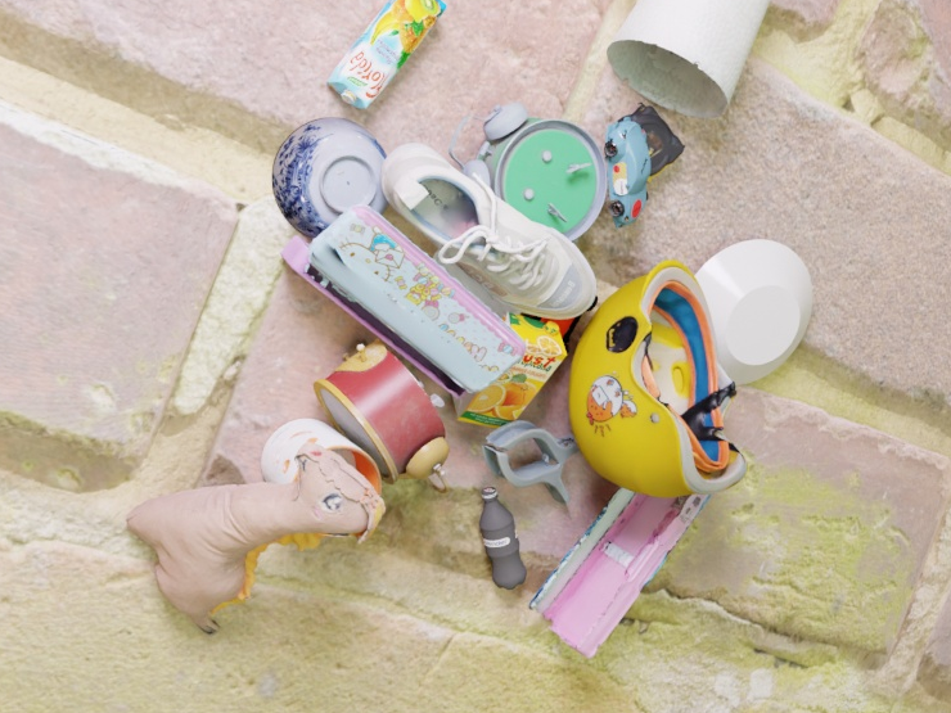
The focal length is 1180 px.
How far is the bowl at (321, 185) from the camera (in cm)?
106.3
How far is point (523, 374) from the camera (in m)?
1.127
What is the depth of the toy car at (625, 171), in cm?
116.1
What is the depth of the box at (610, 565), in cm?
125.3
